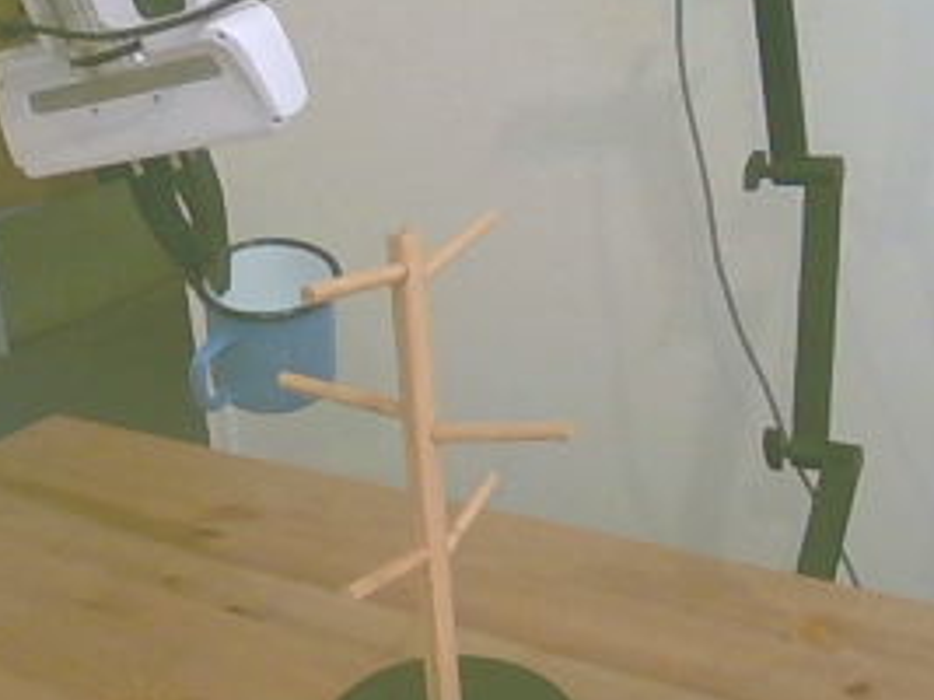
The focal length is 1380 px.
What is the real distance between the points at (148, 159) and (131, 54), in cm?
7.2
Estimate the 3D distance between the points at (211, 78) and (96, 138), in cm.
9.4
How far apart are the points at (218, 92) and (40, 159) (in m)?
0.142
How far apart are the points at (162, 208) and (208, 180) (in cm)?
3.3
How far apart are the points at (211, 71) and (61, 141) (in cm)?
12.2
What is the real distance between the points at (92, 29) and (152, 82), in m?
0.050
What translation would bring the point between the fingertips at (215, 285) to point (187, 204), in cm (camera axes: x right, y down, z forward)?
-1.6, -4.9, -3.4
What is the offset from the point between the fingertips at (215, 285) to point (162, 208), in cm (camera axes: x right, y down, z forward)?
-3.1, -4.7, -2.4
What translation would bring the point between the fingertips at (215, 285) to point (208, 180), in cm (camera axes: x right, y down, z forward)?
-0.3, -6.4, -3.0
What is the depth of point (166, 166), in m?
0.823
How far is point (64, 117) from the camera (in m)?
0.830
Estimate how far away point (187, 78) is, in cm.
77.9
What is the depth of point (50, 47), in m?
0.783
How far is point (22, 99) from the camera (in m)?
0.839
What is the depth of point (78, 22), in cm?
76.3
